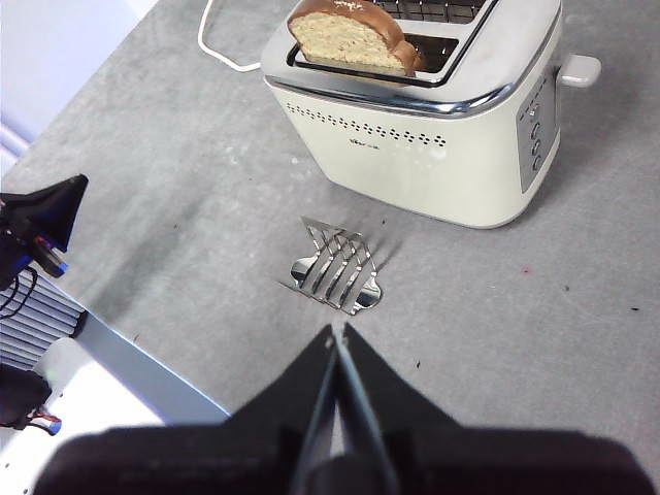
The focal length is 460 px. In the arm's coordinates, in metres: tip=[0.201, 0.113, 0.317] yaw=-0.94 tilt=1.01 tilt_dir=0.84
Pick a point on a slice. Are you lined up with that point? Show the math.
Slice: at (351, 38)
Going straight down, the gripper lands: below the picture
Offset right in the picture ~ -0.018 m
Offset up in the picture ~ 0.292 m
Picture right, in the arm's axes = (cos(yaw), sin(yaw)) = (cos(-0.94), sin(-0.94)) = (0.590, -0.808)
Picture up, in the arm's axes = (-sin(yaw), cos(yaw)) = (0.808, 0.590)
Move = offset right * picture right + offset up * picture up = -0.018 * (0.590, -0.808) + 0.292 * (0.808, 0.590) = (0.225, 0.187) m
Target = tip + move = (0.201, 0.113) + (0.225, 0.187) = (0.426, 0.300) m
Length of the move = sqrt(0.225**2 + 0.187**2) = 0.293 m
Lined up (within 0.02 m)? 0.293 >= 0.02, so no
